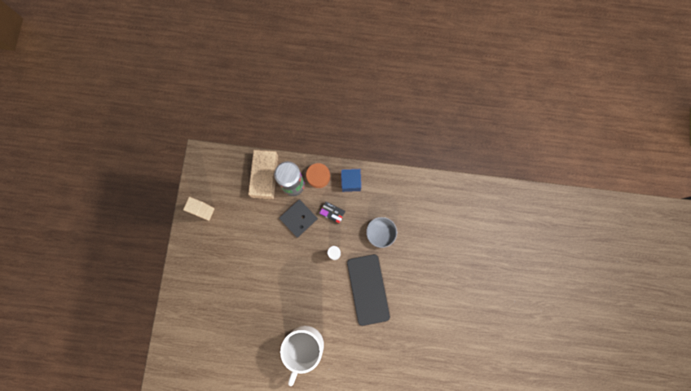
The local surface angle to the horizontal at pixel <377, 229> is 0 degrees.
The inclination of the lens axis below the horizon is 80 degrees.
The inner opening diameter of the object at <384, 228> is 66 millimetres.
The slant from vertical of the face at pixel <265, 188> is 90 degrees.
